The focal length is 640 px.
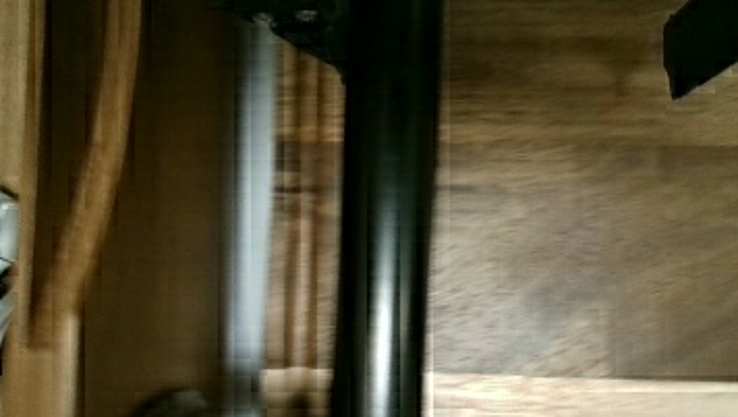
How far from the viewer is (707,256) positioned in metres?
0.200

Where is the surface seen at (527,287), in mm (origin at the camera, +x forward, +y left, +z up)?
(204, -51, -25)

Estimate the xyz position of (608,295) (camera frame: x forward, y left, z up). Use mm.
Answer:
(202, -76, -28)

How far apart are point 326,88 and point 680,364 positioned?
0.468 ft

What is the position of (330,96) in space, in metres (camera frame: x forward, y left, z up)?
(0.208, 0.012, 0.036)

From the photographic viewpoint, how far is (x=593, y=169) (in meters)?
0.204

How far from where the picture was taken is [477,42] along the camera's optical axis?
207mm

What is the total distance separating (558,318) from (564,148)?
54 millimetres

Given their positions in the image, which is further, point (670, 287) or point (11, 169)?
point (11, 169)

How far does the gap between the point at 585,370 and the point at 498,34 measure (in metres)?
0.111

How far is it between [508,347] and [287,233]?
0.263 feet

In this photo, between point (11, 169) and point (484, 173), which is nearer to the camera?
point (484, 173)

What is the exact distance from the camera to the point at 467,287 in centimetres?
20.5

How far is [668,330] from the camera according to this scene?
0.657 ft

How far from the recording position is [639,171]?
203mm

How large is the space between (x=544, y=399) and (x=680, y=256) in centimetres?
6.3

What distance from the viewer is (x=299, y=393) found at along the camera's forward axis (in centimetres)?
20.7

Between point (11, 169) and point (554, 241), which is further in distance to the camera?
point (11, 169)

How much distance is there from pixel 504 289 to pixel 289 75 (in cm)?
9.8

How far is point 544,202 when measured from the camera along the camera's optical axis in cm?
20.4

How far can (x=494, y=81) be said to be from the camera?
20.7cm
